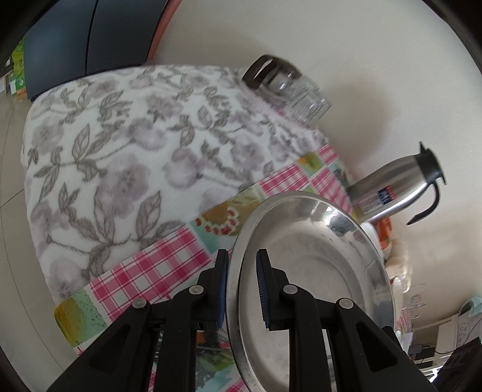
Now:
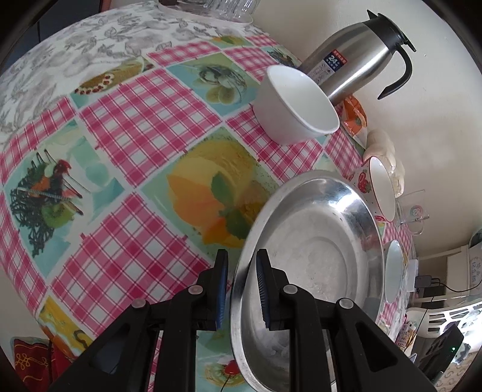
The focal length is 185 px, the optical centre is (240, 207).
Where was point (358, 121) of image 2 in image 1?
[388, 240]
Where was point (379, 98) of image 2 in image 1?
[408, 223]
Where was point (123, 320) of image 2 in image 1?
on the gripper
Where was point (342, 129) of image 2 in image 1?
hidden
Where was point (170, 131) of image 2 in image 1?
hidden
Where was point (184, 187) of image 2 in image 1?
hidden
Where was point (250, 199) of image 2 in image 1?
hidden
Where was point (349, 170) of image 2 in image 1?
hidden
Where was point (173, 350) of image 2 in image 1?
on the gripper
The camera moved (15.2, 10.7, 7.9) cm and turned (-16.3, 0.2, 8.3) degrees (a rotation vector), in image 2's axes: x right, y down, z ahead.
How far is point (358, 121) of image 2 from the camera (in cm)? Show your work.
Match in image 1: (388, 240)
Lens distortion: too large to triangulate
Estimated depth ≈ 31.0 cm
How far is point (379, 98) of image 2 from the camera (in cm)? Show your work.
Match in image 1: (408, 223)
Lens distortion: too large to triangulate
Estimated depth ≈ 24.5 cm
